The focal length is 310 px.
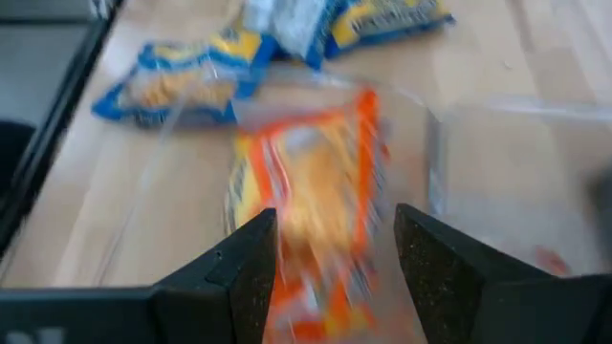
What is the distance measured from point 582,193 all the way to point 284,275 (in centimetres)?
25.5

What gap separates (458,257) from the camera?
69 millimetres

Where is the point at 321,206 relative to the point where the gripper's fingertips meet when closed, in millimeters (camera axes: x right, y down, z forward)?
(-2, 1, 57)

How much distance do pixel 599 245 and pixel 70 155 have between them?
0.46m

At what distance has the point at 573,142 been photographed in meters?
0.27

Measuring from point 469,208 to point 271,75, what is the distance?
228 millimetres

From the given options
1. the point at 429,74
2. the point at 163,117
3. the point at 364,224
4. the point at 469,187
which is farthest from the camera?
the point at 429,74

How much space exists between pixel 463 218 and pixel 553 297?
221 mm

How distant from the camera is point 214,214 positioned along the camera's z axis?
26.4cm

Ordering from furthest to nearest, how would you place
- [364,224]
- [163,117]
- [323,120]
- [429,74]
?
[429,74] → [163,117] → [323,120] → [364,224]

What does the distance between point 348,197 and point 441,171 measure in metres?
0.14

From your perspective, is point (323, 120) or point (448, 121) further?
point (448, 121)

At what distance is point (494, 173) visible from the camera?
265 millimetres

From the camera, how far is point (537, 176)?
26.1 cm

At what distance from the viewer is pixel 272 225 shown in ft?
0.30

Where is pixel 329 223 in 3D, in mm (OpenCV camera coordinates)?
(12, 27, 163)

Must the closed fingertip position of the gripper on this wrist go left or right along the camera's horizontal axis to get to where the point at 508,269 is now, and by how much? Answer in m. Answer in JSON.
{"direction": "right", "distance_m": 0.031}

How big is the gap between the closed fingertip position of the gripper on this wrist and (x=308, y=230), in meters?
0.06

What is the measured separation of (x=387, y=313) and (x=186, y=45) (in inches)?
13.16

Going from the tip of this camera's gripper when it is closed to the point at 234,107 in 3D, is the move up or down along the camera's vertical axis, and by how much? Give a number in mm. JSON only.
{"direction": "up", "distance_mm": 76}

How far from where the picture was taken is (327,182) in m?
0.17

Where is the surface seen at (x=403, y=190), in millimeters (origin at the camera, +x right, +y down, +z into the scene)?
(82, 17, 263)

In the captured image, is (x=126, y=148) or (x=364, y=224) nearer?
(x=364, y=224)

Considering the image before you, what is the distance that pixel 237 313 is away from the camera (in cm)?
6.4

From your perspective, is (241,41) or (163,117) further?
(241,41)

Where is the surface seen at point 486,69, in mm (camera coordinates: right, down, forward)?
(185, -104, 316)

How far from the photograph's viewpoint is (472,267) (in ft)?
0.21
